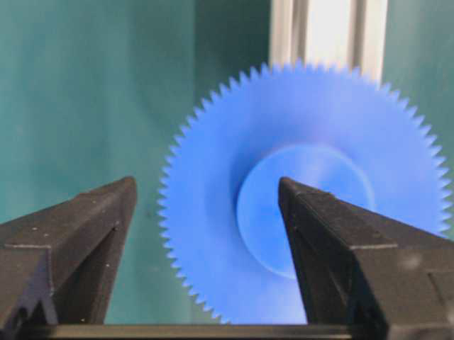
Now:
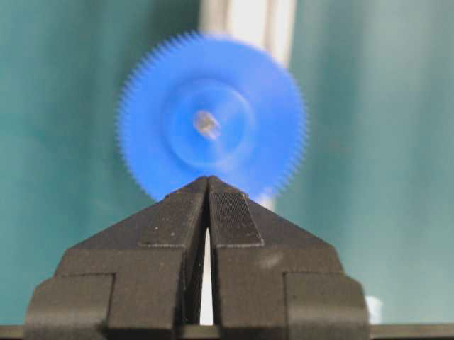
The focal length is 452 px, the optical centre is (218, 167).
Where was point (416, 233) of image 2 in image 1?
out of view
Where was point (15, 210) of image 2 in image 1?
hidden
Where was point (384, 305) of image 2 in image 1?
out of view
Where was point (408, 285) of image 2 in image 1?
out of view
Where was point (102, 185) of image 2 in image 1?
hidden
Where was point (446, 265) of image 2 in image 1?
out of view
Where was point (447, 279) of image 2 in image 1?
out of view
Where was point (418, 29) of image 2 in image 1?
out of view
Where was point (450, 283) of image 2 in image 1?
out of view
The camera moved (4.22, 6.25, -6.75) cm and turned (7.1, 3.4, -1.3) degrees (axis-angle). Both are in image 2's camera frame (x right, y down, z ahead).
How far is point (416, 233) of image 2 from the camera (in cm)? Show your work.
Match in image 1: out of view, so can't triangulate
Depth ≈ 31.3 cm
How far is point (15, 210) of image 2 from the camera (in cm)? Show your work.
Match in image 1: hidden, so can't triangulate
Depth ≈ 29.8 cm
